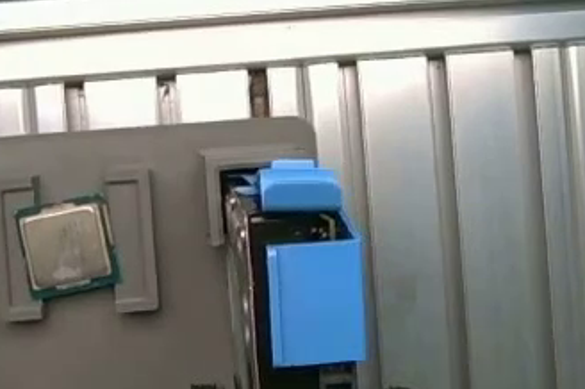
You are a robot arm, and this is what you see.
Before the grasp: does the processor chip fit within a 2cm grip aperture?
Nope
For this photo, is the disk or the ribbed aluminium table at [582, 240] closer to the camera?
disk
